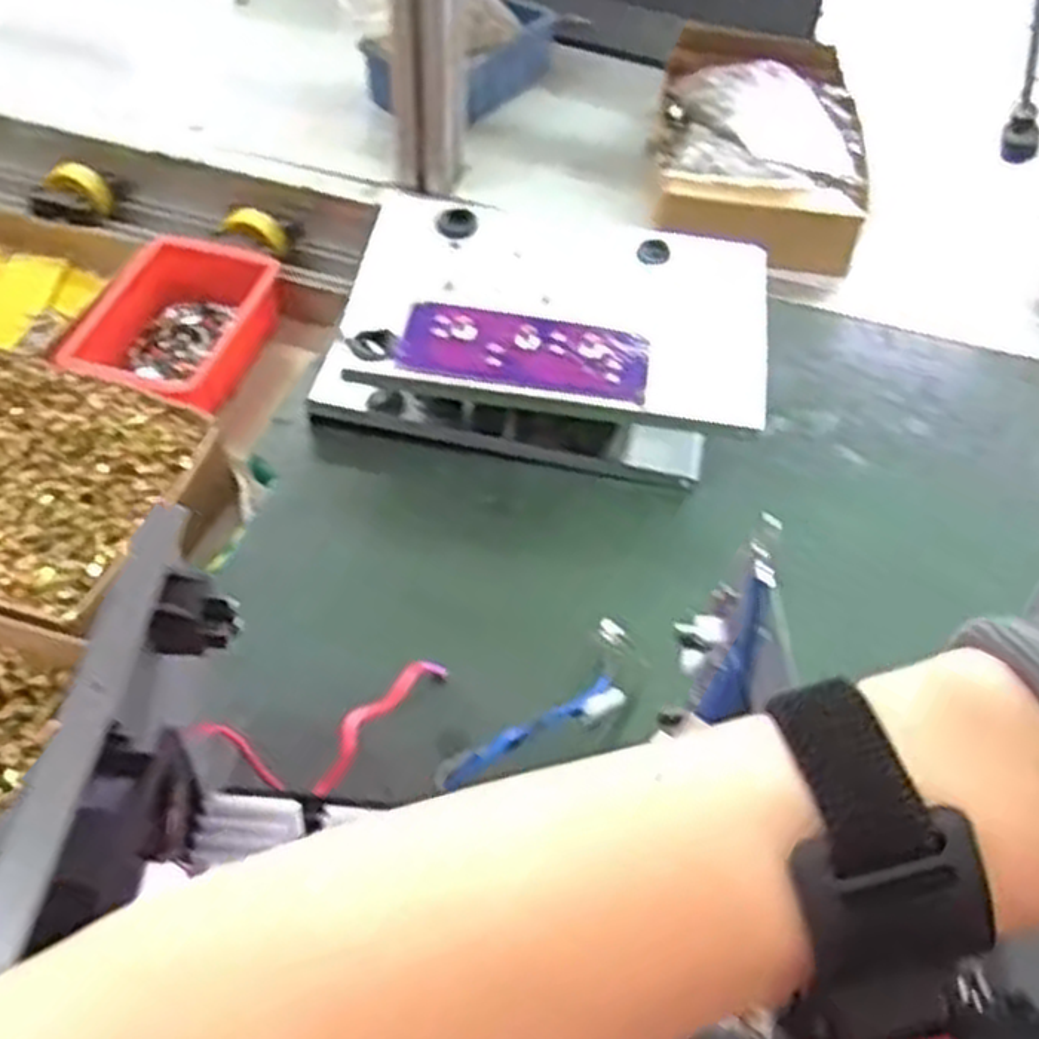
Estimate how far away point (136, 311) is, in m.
0.76
